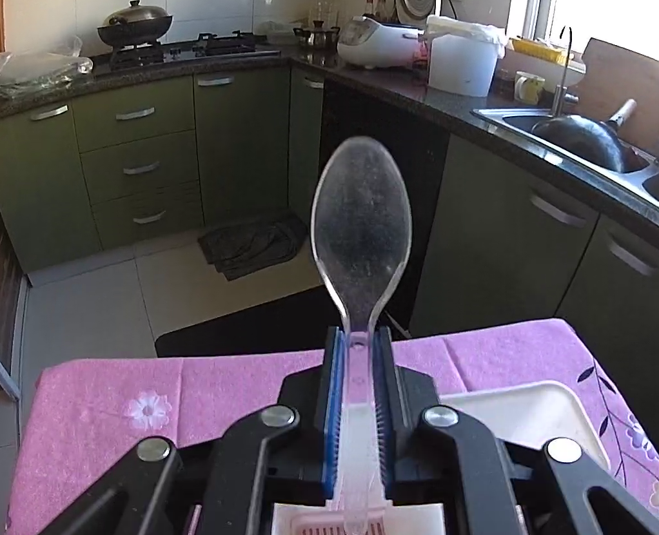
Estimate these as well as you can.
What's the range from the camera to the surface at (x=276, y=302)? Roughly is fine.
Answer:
145 cm
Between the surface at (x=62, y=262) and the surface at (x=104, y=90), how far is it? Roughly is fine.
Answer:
75 cm
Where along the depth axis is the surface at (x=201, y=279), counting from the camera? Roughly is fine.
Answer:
155 cm
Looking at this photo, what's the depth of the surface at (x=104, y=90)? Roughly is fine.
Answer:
114 cm
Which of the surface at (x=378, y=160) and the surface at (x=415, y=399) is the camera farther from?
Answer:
the surface at (x=378, y=160)
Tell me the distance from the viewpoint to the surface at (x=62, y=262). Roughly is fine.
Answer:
143 cm
